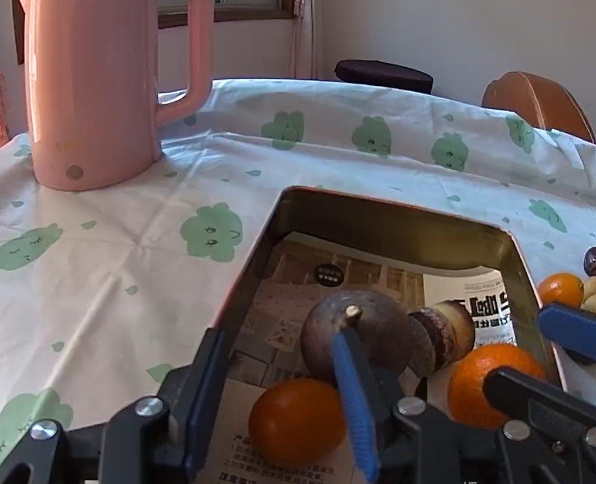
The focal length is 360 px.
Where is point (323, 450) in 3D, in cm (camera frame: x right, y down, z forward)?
(1.0, 7.5, 11.4)

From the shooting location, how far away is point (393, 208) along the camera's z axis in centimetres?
21.1

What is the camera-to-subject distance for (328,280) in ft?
0.710

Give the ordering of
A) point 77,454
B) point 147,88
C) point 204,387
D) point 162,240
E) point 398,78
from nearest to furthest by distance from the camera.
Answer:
point 77,454
point 204,387
point 162,240
point 147,88
point 398,78

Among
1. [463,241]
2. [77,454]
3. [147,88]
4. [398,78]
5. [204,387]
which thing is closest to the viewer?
[77,454]

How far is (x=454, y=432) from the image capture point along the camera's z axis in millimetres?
66

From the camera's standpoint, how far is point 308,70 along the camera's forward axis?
2142 millimetres

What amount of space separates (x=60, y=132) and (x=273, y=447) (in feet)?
0.980

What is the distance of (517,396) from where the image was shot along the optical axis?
97 millimetres

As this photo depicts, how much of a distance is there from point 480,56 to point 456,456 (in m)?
2.575

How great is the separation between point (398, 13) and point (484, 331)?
2.477 meters

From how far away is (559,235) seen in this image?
0.291m

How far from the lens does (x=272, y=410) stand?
11.7 centimetres

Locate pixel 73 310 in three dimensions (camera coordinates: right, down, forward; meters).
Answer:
(-0.130, 0.040, 0.177)

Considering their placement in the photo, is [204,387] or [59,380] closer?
[204,387]

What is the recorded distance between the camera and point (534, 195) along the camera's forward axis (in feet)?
1.163

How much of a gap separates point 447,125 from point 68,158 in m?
0.400

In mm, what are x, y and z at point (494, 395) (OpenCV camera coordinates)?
(71, 54, 106)

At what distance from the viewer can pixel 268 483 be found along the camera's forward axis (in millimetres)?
118

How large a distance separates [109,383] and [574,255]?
37.4cm

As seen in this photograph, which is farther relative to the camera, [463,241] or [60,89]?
[60,89]

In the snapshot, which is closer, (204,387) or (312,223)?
(204,387)

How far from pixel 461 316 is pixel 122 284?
0.619ft
